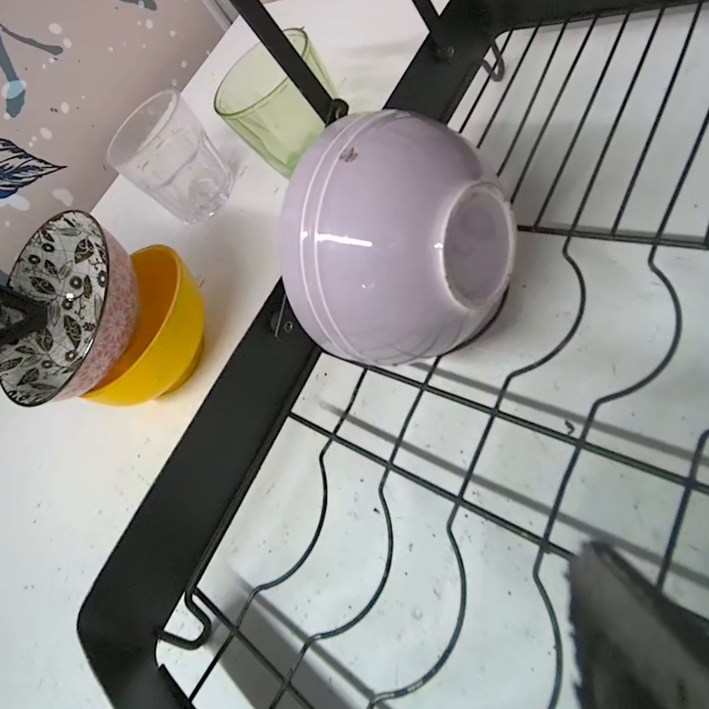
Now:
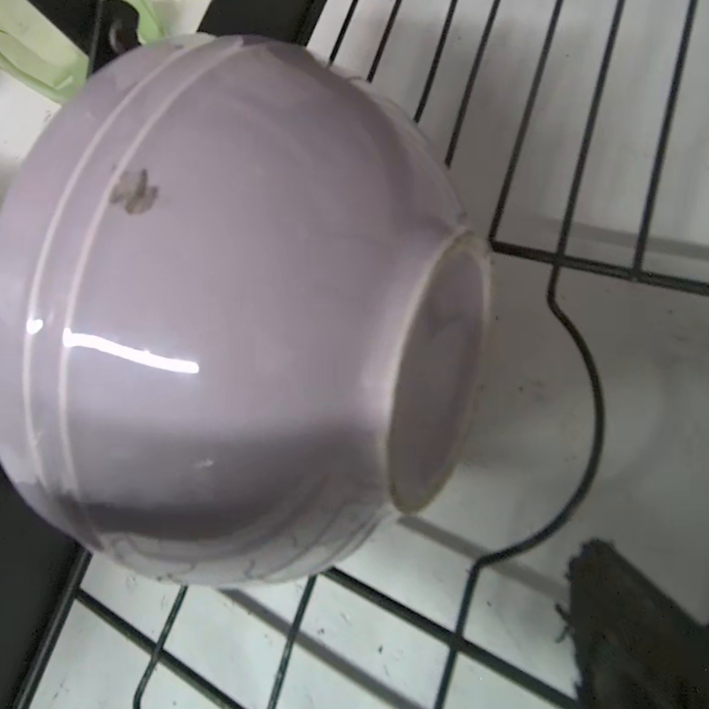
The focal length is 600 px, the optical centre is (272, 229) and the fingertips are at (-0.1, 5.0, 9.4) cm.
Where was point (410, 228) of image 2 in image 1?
[457, 182]
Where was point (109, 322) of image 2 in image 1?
[333, 228]
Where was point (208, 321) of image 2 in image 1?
[373, 224]
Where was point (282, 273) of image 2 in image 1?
[402, 194]
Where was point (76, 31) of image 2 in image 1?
[321, 110]
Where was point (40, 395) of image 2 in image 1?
[307, 263]
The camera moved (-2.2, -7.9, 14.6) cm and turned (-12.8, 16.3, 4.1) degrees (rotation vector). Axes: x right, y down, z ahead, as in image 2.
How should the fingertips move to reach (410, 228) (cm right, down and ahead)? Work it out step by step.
Match in image 1: (457, 182)
Lens distortion: small
Corrected for the turn = (457, 182) rotated by (12.8, -16.3, -4.1) degrees = (276, 40)
Shift in y = 40 - 228 = -188 px
Pixels from centre = 40 - 229 = -189 px
Depth = (focal length * move down - pixels from centre * move ahead) / shift = (600 * (-7.9) - (-189) * 14.6) / (-188) = (-4740 - (-2759.4)) / (-188) = -1980.6 / (-188) = 10.5 cm
Right of the camera = (x - centre x) * depth / focal length = (410 - 272) * 10.5 / 600 = 2.4 cm
Down from the camera = (y - centre y) * depth / focal length = (228 - 229) * 10.5 / 600 = 0.0 cm
Offset = (right, down, depth) - fingertips = (2.4, 0.0, 10.5) - (-0.1, 5.0, 9.4) = (2.5, -5.0, 1.1) cm
Would the fingertips close on that exact spot? no
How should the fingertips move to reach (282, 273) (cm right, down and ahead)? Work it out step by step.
Match in image 1: (402, 194)
Lens distortion: small
Corrected for the turn = (402, 194) rotated by (12.8, -16.3, -4.1) degrees = (223, 53)
Shift in y = 53 - 273 = -220 px
Pixels from centre = 53 - 229 = -176 px
Depth = (focal length * move down - pixels from centre * move ahead) / shift = (600 * (-7.9) - (-176) * 14.6) / (-220) = (-4740 - (-2569.6)) / (-220) = -2170.4 / (-220) = 9.9 cm
Right of the camera = (x - centre x) * depth / focal length = (282 - 272) * 9.9 / 600 = 0.2 cm
Down from the camera = (y - centre y) * depth / focal length = (273 - 229) * 9.9 / 600 = 0.7 cm
Offset = (right, down, depth) - fingertips = (0.2, 0.7, 9.9) - (-0.1, 5.0, 9.4) = (0.3, -4.3, 0.5) cm
Would the fingertips close on that exact spot? no
